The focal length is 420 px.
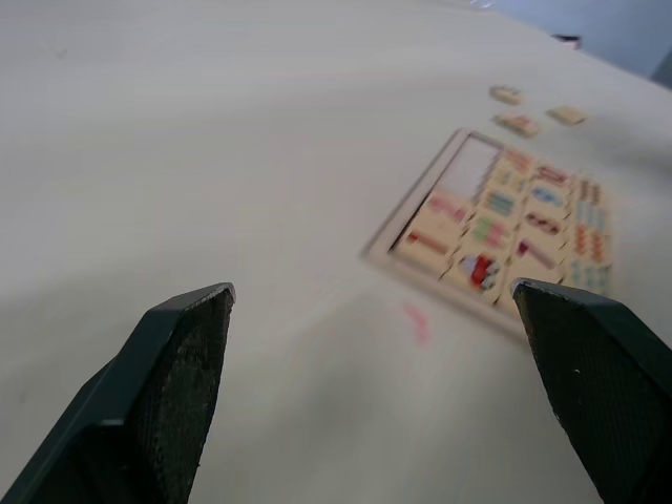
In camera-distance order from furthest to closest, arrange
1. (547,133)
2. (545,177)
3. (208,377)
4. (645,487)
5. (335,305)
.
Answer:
(547,133), (545,177), (335,305), (208,377), (645,487)

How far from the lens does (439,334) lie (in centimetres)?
17.8

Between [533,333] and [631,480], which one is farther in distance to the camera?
[533,333]

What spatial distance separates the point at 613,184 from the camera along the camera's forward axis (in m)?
0.33

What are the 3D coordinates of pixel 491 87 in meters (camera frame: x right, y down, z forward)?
(0.164, -0.170, 0.433)

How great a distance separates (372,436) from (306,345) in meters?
0.04

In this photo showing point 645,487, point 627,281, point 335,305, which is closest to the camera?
point 645,487

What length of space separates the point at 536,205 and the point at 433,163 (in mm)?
73

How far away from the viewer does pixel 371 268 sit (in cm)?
19.7

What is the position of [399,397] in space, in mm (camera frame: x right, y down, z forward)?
(23, 54, 151)

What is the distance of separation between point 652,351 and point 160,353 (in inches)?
3.03

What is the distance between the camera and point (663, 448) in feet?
0.19

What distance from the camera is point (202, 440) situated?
78mm

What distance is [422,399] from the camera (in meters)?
0.15

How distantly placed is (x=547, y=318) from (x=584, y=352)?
0.01 metres

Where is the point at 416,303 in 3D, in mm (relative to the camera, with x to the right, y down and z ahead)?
(36, 25, 187)

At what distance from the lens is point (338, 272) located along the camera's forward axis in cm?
19.1

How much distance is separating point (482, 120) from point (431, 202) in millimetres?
162

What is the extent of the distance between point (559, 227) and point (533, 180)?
0.05 m

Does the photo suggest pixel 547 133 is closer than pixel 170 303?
No

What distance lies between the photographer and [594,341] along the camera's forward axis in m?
0.07

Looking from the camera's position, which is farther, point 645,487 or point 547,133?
point 547,133

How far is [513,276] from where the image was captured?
0.21 meters
